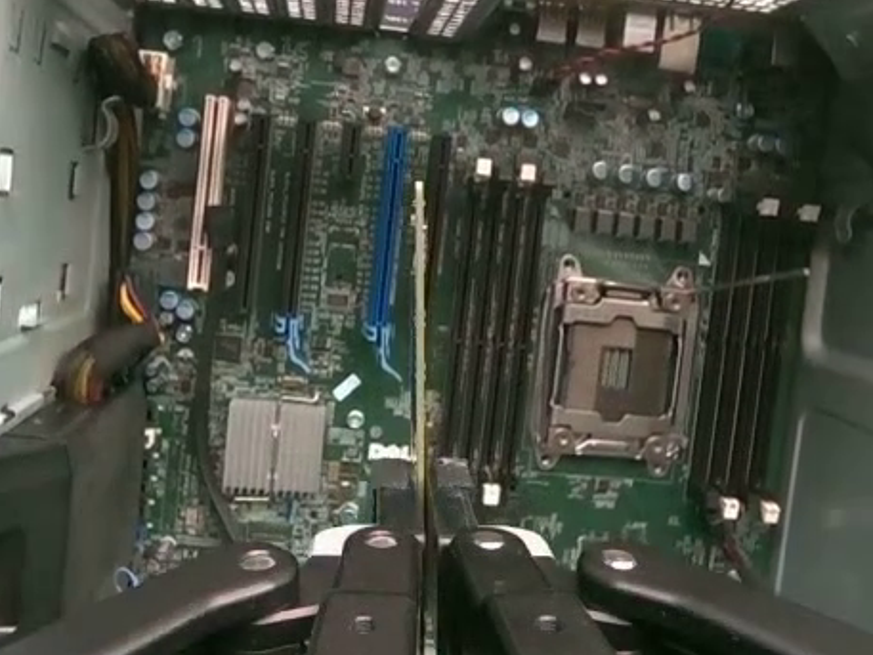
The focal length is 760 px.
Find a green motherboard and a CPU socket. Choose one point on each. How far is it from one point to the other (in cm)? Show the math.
Green motherboard: pixel (602, 170), depth ≈ 35.2 cm
CPU socket: pixel (614, 356), depth ≈ 36.1 cm
Gap in the image plane ≈ 8.9 cm
Depth gap = 36.1 - 35.2 = 0.9 cm
Total distance = √(gap in the image plane² + depth gap²) = √(8.9² + 0.9²) = 8.9 cm
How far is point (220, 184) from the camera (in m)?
0.336
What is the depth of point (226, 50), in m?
0.345
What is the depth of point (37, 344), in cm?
26.3
